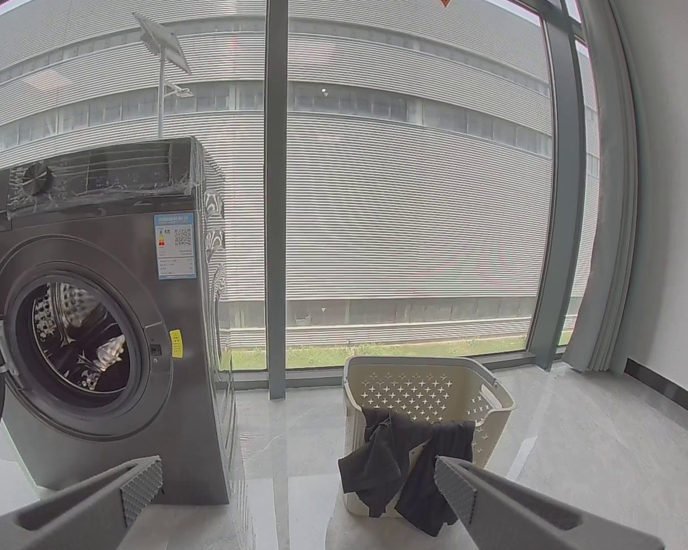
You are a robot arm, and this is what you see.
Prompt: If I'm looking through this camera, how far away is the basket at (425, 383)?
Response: Close to 0.790 m.

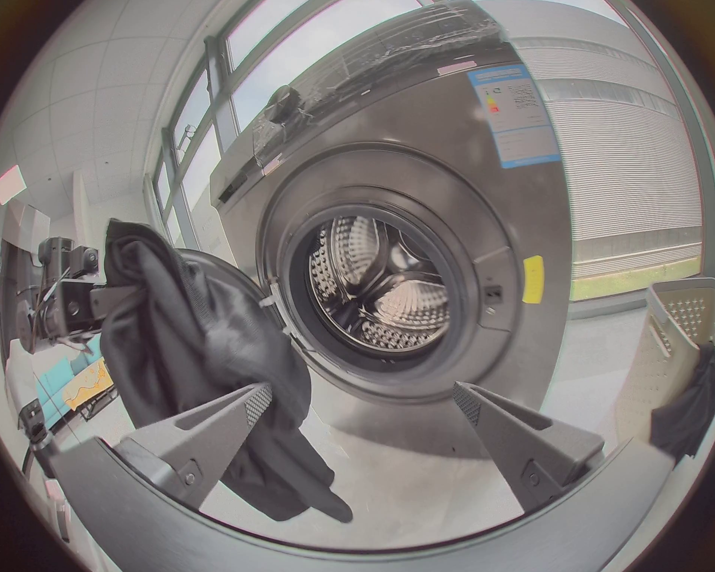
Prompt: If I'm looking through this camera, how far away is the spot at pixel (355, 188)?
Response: Close to 0.232 m.

